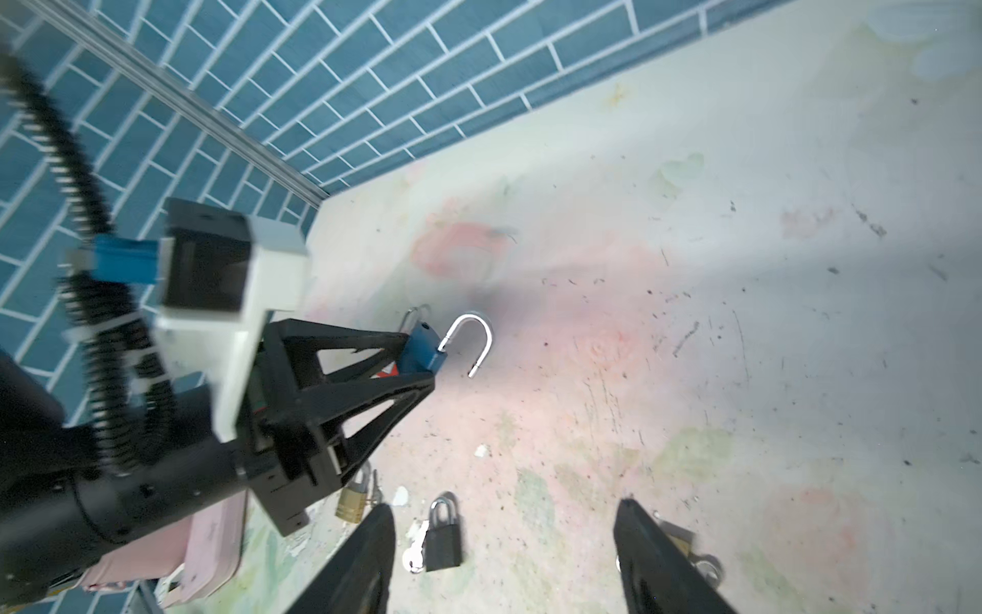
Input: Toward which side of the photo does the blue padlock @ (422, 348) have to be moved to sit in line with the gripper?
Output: right
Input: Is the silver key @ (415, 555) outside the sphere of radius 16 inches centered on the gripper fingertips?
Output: no
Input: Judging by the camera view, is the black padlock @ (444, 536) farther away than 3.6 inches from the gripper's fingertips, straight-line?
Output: yes
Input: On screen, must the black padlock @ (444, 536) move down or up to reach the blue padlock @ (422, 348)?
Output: up
